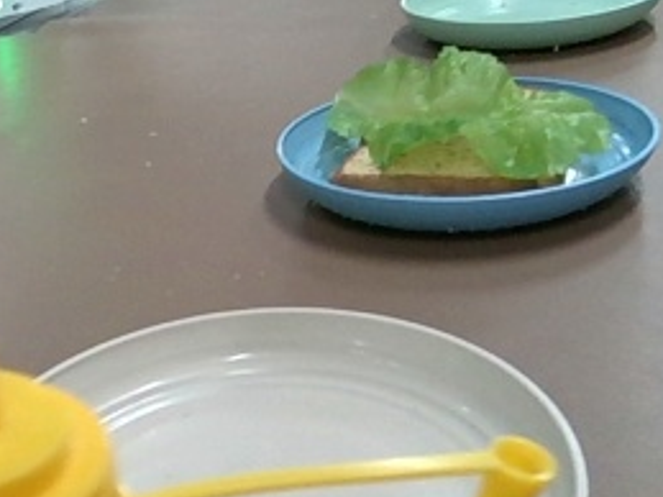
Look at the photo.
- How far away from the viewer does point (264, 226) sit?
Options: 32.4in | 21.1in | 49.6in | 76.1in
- 21.1in
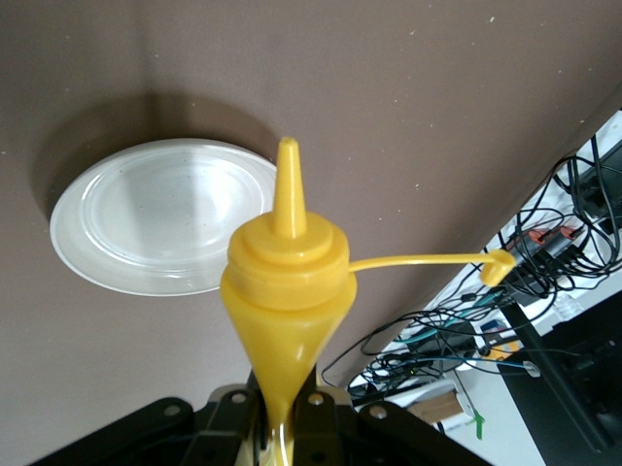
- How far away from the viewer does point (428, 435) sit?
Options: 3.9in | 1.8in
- 3.9in
